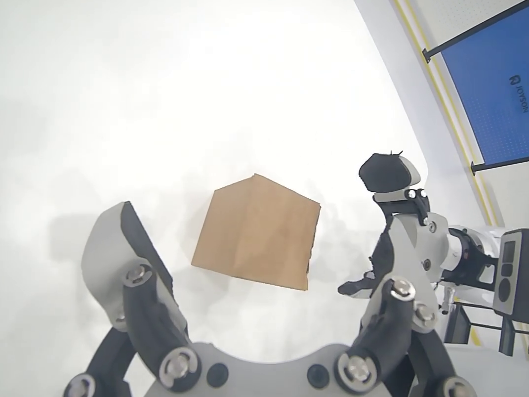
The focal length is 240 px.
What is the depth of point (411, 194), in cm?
22.8
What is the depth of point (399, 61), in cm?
212.0
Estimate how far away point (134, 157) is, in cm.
20.8
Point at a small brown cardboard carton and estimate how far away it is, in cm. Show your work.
Pixel: (258, 227)
Edge pixels: (248, 280), (270, 180)
Size in pixels = sqrt((270 - 248)^2 + (280 - 180)^2) = 102 px
True size ≈ 7.7 cm
Depth = focal length * true size / size in pixels = 240 * 7.7 / 102 = 18.1 cm
